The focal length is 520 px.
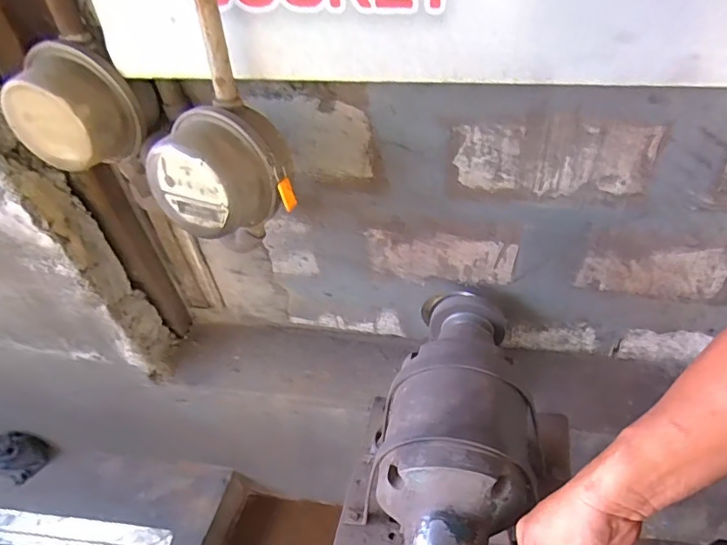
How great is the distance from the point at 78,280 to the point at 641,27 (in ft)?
3.278

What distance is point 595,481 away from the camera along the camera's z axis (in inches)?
14.87

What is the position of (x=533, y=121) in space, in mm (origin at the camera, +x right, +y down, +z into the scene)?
(272, -234, 822)

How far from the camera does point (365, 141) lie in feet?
3.031

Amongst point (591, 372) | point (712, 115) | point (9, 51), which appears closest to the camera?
point (712, 115)

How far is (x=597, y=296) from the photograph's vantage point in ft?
3.264

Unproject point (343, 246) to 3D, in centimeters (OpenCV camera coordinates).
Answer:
(-3.2, -4.7, 107.4)

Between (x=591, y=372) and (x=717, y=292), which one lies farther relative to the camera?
(x=591, y=372)

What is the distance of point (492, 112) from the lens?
32.08 inches

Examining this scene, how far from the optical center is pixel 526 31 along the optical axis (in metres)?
0.685

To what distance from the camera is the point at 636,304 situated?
98.2 cm

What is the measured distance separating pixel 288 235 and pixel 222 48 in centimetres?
41.1

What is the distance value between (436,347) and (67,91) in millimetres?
646

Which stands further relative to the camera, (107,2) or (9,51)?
(9,51)

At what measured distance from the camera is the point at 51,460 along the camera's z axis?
1.514m

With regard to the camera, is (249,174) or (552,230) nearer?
(249,174)

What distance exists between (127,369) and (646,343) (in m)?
1.140

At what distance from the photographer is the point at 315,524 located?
140.3 centimetres

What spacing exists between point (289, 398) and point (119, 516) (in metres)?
0.633

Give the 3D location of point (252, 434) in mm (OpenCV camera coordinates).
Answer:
(-268, 408, 1292)

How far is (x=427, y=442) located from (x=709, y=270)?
73.1 centimetres

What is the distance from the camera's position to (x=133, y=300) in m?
1.130

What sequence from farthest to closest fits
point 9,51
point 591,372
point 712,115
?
1. point 591,372
2. point 9,51
3. point 712,115
